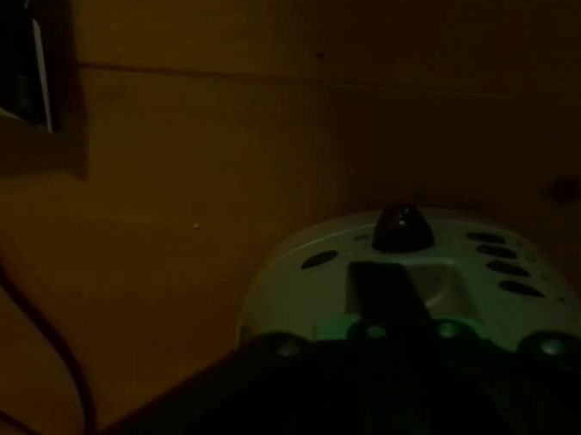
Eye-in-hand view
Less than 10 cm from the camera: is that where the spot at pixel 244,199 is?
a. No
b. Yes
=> a
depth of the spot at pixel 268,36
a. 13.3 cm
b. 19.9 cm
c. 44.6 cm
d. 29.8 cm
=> d
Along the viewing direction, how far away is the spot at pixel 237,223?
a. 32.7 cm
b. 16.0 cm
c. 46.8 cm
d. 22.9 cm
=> a
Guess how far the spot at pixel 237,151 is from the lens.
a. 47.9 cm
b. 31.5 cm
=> b
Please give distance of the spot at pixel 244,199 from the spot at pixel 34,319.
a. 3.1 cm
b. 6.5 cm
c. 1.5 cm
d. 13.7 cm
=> d
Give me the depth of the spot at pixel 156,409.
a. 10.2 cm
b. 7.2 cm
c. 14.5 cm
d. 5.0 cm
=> a
